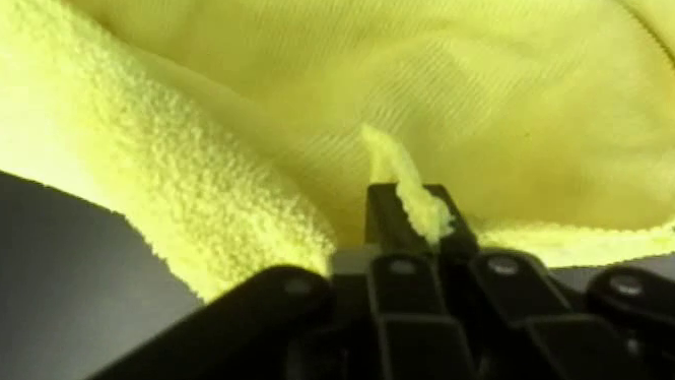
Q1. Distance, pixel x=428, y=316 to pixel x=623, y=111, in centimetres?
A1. My estimate is 13.6 centimetres.

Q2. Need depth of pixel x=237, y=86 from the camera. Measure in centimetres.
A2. It's 22.9 centimetres away.

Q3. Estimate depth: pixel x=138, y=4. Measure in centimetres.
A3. The camera is 22.1 centimetres from pixel x=138, y=4.

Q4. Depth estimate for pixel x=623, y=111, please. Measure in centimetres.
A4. Maybe 22.0 centimetres.

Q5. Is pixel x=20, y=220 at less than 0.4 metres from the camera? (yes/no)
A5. Yes.

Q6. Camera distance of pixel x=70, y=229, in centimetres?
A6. About 27.4 centimetres.

